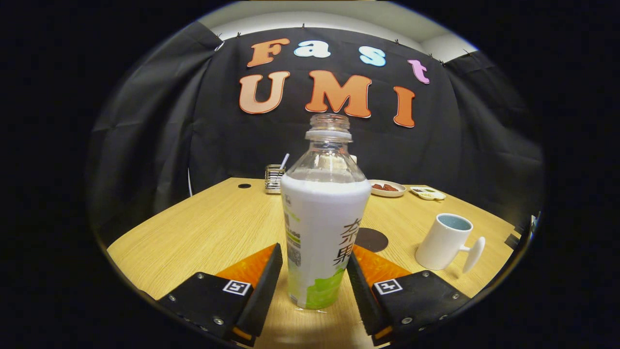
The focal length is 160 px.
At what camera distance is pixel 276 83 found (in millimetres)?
667

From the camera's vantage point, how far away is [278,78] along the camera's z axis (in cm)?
65.9

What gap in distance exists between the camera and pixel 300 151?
765 millimetres

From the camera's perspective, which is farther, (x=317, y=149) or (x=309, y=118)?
(x=309, y=118)

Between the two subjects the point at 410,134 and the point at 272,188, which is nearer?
the point at 272,188

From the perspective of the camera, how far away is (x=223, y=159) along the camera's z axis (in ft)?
2.49

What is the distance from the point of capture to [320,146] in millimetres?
98

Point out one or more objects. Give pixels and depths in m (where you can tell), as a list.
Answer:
- small white dish (427,193): 0.563 m
- dark round coaster (374,239): 0.278 m
- uncapped clear bottle (323,228)
- metal wire holder (274,179)
- white cup (444,241)
- wooden table (213,228): 0.267 m

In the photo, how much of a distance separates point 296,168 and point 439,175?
1.15 meters

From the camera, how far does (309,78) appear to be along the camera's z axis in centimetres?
66.5

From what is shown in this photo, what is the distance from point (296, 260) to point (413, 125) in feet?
3.25

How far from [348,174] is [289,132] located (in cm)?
71.4

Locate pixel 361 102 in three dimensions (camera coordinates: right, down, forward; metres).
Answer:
(0.241, -0.464, 0.704)

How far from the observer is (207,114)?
2.184ft

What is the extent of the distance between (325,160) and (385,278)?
9.9cm

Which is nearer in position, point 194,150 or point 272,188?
point 272,188

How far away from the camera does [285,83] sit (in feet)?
2.19

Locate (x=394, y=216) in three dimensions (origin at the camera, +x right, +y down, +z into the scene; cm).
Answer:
(21.6, 11.1, 38.3)
